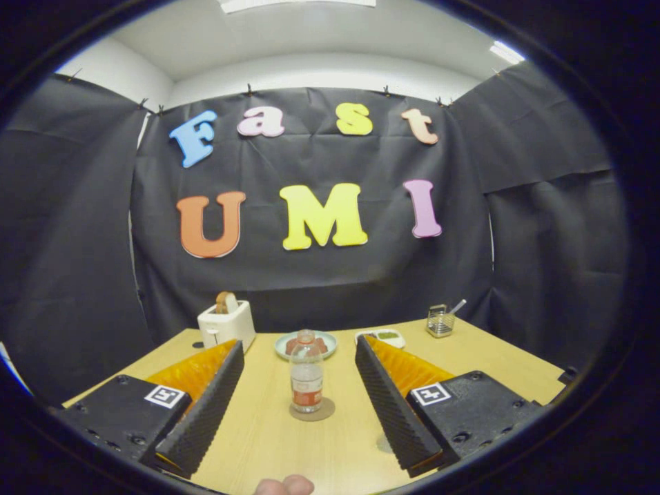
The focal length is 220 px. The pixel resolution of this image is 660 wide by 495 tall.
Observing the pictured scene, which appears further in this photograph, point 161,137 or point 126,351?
point 161,137

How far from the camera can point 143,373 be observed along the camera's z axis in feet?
1.145

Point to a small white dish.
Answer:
[381, 336]

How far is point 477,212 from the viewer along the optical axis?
3.206 feet

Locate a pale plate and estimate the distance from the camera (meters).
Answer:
[326,341], 0.706 meters

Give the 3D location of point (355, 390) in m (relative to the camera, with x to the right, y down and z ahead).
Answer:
(0.080, 0.396, 0.431)

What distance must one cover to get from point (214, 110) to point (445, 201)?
1341 mm

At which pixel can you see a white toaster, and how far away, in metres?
(226,325), 0.565 metres

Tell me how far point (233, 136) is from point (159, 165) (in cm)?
41.8

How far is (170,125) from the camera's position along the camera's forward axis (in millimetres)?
819

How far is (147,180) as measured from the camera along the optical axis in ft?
2.482

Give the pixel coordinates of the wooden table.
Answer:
[278, 440]

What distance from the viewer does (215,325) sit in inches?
21.80

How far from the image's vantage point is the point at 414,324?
82.1 cm

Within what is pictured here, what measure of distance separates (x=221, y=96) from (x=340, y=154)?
2.708ft

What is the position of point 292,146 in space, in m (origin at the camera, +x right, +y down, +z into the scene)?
(-0.157, -0.535, 0.911)

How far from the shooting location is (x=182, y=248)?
2.706 ft

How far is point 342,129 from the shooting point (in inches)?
37.48

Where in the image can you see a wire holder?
[439, 320]

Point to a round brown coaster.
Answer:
(317, 415)

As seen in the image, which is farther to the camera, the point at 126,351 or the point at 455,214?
the point at 455,214

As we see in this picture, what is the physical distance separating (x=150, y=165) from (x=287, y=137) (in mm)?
721
